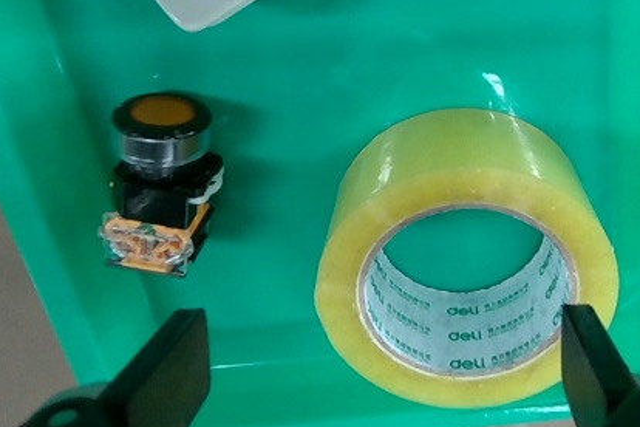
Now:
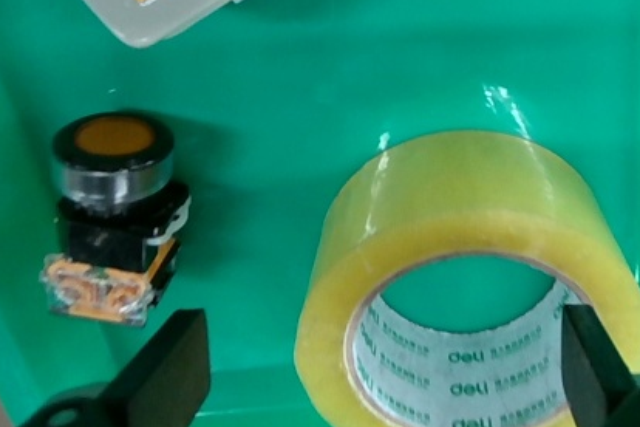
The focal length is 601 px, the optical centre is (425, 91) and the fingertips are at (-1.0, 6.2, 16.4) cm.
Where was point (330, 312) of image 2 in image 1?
[345, 257]
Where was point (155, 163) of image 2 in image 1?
[196, 134]
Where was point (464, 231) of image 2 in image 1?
[458, 186]
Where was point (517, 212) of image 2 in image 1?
[502, 170]
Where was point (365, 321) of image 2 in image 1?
[374, 274]
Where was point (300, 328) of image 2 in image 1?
[320, 272]
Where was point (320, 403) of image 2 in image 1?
[336, 339]
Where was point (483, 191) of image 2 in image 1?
[474, 154]
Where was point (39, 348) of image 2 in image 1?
[94, 298]
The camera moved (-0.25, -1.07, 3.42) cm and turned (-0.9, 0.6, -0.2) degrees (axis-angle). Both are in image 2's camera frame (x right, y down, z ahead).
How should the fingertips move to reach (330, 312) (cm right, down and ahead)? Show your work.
In image 1: (345, 257)
Lens distortion: small
Without the rotation = (345, 257) rotated by (0.9, -0.6, 0.2) degrees = (338, 247)
Parallax in y = 247 - 312 = -65 px
Pixels from centre = 247 - 91 = 156 px
Depth = (focal length * move down - pixels from centre * move ahead) / parallax = (601 * (-1.07) - 156 * 3.42) / (-65) = (-643.07 - 533.52) / (-65) = -1176.59 / (-65) = 18.1 cm
Right of the camera = (x - centre x) * depth / focal length = (330 - 425) * 18.1 / 601 = -2.9 cm
Down from the camera = (y - centre y) * depth / focal length = (312 - 91) * 18.1 / 601 = 6.7 cm
Offset = (right, down, depth) - fingertips = (-2.9, 6.7, 18.1) - (-1.0, 6.2, 16.4) = (-1.9, 0.5, 1.7) cm
Between the fingers? no
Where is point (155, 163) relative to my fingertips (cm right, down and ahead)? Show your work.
In image 1: (196, 134)
Lens distortion: small
Without the rotation = (196, 134) rotated by (0.9, -0.6, 0.2) degrees = (189, 124)
Parallax in y = 124 - 163 = -39 px
Pixels from centre = 124 - 91 = 33 px
Depth = (focal length * move down - pixels from centre * move ahead) / parallax = (601 * (-1.07) - 33 * 3.42) / (-39) = (-643.07 - 112.86) / (-39) = -755.93 / (-39) = 19.4 cm
Right of the camera = (x - centre x) * depth / focal length = (155 - 425) * 19.4 / 601 = -8.7 cm
Down from the camera = (y - centre y) * depth / focal length = (163 - 91) * 19.4 / 601 = 2.3 cm
Offset = (right, down, depth) - fingertips = (-8.7, 2.3, 19.4) - (-1.0, 6.2, 16.4) = (-7.7, -3.9, 3.0) cm
Between the fingers? no
